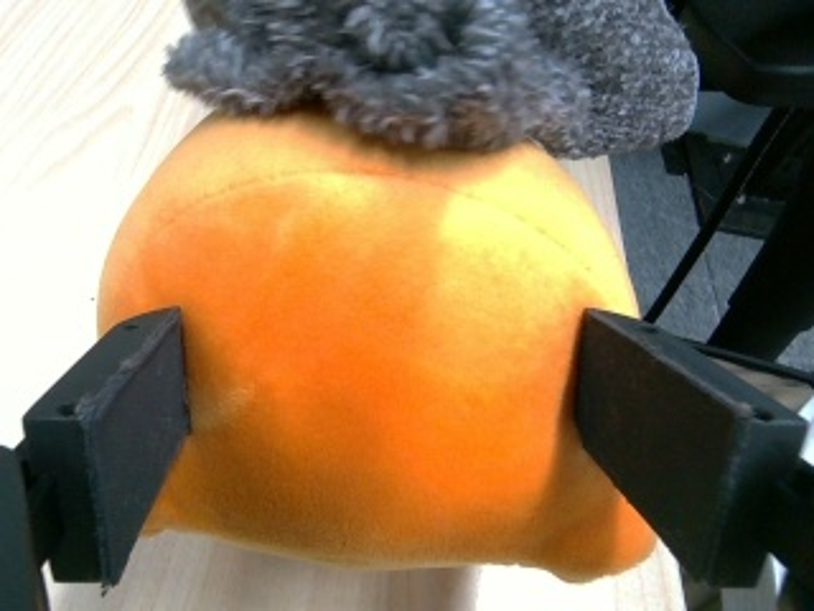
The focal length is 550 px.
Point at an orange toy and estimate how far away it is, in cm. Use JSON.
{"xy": [380, 273], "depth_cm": 8.6}
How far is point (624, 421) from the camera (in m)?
0.08
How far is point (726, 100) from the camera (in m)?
1.25
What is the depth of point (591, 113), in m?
0.14
